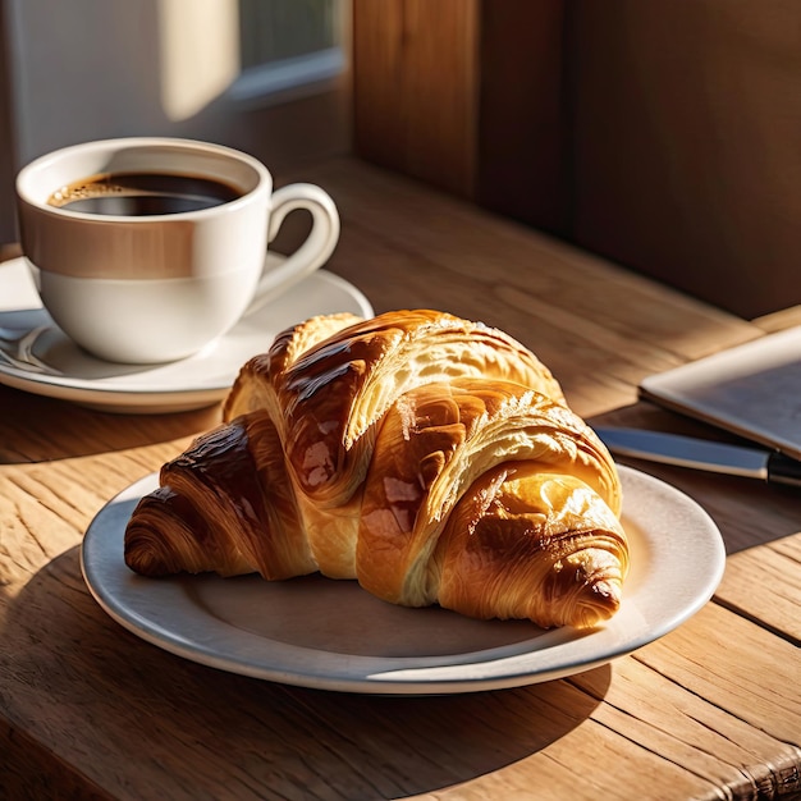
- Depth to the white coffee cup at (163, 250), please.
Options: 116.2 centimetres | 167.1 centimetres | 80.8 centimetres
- 80.8 centimetres
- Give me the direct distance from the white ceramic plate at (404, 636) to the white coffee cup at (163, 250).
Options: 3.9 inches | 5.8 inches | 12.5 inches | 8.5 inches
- 8.5 inches
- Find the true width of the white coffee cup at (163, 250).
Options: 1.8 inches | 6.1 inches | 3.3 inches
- 3.3 inches
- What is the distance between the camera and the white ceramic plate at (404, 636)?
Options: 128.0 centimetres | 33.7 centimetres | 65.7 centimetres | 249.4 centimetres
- 65.7 centimetres
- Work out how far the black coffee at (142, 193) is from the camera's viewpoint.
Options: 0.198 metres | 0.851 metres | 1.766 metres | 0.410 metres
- 0.851 metres
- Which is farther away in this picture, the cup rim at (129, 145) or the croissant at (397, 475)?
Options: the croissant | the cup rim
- the cup rim
